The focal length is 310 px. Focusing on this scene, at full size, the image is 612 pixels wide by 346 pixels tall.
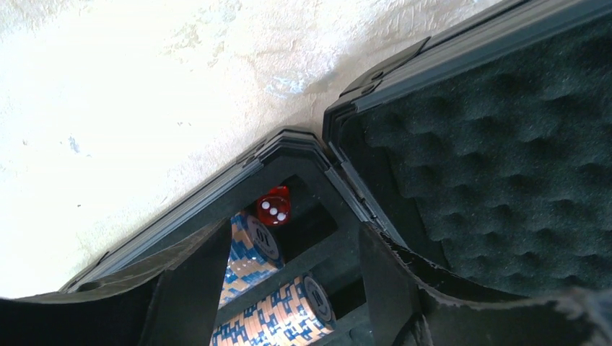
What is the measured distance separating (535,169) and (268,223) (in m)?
0.124

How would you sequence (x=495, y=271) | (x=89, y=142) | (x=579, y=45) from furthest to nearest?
1. (x=89, y=142)
2. (x=495, y=271)
3. (x=579, y=45)

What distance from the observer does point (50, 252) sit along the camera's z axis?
21.9cm

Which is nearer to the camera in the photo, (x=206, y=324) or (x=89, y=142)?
(x=206, y=324)

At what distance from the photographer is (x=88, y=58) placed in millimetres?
178

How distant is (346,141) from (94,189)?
0.174 m

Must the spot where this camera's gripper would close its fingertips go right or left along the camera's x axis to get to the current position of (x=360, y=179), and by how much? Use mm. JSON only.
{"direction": "right", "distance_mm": 32}

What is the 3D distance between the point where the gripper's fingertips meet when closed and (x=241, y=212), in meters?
0.032

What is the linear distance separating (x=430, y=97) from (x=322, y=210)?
8.6cm

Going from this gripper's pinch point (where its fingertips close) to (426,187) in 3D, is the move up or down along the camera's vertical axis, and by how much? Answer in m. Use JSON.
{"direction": "up", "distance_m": 0.018}

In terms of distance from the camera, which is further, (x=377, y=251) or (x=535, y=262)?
(x=535, y=262)

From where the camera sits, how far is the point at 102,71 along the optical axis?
18.1 cm

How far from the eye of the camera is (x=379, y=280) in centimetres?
10.4

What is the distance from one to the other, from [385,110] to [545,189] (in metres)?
0.071

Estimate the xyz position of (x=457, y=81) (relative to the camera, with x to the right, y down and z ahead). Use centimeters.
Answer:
(5.4, -3.4, 11.2)

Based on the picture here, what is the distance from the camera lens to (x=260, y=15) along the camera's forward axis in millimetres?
176

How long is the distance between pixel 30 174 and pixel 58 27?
0.095 meters

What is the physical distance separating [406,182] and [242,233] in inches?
3.37

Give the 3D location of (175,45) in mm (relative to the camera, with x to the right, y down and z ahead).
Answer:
(-78, -74, 179)

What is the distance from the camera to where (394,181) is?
160 millimetres

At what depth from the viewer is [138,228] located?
0.712ft

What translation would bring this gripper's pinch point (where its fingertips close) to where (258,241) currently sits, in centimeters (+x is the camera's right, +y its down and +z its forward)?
(-1.9, 0.9, 0.9)

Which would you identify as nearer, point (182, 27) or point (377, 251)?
point (377, 251)

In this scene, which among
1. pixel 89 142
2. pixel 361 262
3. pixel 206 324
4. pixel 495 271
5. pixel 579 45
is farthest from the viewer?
pixel 89 142

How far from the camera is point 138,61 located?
18.0cm

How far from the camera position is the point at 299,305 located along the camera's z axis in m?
0.166

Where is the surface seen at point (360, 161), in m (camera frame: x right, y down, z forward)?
(0.024, -0.006, 0.150)
